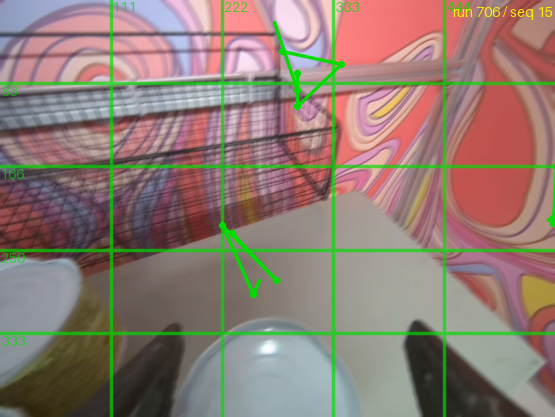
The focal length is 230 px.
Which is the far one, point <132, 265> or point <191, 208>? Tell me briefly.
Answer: Looks like point <191, 208>.
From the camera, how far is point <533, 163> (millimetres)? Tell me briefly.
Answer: The depth is 391 mm.
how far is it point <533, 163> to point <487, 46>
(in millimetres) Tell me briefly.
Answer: 222 mm or so.
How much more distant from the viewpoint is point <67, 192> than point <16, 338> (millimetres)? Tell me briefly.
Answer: 224 mm.
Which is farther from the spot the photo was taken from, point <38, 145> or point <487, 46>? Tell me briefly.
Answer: That would be point <487, 46>.
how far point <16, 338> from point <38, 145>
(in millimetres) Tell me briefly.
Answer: About 281 mm apart.
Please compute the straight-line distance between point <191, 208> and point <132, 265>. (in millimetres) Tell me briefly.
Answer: That's roughly 218 mm.
